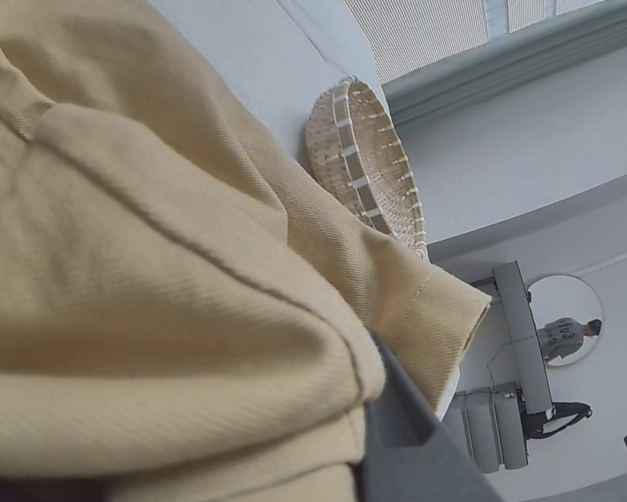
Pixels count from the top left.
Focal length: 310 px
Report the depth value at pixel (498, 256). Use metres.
2.053 metres
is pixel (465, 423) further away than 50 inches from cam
yes
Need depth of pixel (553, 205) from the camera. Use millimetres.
1415 millimetres
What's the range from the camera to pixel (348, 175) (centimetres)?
29.9 centimetres
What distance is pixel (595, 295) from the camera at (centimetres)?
180.2 centimetres
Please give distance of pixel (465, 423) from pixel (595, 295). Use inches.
52.0 inches
